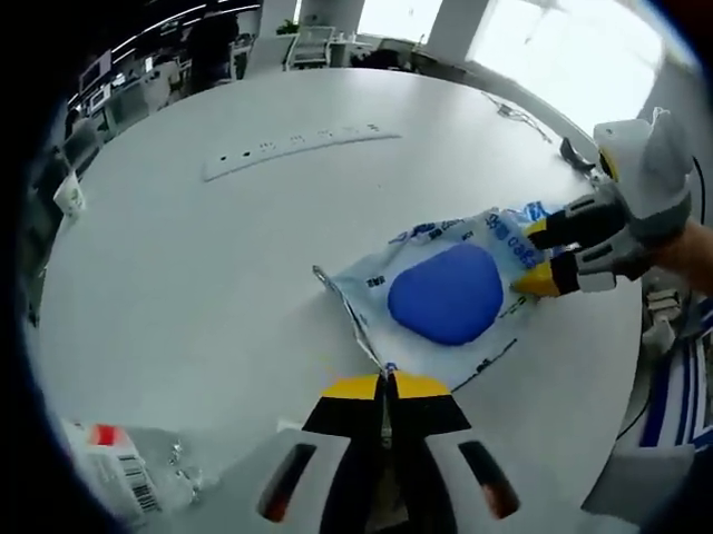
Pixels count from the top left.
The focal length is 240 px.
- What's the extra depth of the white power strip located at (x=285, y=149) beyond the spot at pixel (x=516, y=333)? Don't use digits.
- nine centimetres
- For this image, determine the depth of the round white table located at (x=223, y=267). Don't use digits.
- sixteen centimetres
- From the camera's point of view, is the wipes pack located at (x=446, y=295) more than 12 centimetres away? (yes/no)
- yes
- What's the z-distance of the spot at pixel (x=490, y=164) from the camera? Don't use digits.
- thirty-five centimetres
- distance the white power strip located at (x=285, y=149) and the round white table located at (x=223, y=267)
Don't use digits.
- eighteen centimetres
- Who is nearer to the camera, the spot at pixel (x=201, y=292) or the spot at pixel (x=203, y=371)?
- the spot at pixel (x=203, y=371)
